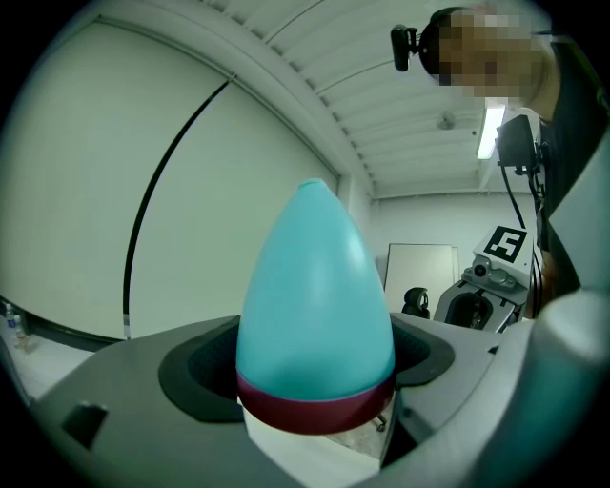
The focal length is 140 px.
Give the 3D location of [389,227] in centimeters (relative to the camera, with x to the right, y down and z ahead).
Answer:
(141.8, -28.9, 235.6)

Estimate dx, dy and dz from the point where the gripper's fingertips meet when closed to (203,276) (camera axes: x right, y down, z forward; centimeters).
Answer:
(-67.9, 15.9, 67.4)

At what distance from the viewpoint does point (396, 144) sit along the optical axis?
1506mm

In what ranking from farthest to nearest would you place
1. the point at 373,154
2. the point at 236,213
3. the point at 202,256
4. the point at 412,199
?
the point at 412,199 > the point at 373,154 > the point at 236,213 > the point at 202,256

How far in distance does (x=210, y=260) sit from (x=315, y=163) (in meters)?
1.491

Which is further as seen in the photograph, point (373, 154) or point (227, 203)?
point (373, 154)

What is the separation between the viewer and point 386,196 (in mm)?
2363

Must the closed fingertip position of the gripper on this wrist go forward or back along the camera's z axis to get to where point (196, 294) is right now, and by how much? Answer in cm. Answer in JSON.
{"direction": "forward", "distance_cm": 63.7}

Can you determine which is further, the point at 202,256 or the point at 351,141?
the point at 351,141

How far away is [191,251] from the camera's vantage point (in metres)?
0.729

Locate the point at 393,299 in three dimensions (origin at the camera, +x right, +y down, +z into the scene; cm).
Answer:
(114.8, 77.2, 174.0)

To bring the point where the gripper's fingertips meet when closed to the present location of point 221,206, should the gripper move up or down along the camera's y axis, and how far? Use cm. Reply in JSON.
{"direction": "up", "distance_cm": 30.3}

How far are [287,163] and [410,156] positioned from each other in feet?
5.715

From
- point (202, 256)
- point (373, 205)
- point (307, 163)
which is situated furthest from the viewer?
point (373, 205)

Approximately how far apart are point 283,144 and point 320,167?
601mm

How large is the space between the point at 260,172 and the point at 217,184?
367 millimetres

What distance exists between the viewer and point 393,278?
183.9 cm

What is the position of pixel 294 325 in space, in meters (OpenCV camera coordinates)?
(-0.007, 0.038, 0.062)

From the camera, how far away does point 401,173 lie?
1.996 m

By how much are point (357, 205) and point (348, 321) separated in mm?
2243

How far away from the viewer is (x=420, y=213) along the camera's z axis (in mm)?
2051

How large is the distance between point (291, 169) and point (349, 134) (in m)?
1.014

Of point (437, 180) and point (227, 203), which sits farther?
point (437, 180)

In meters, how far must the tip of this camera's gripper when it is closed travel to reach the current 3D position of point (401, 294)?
2.121

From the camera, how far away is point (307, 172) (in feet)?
4.874

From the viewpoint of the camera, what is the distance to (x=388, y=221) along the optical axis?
239.1 centimetres

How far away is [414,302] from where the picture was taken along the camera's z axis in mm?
910
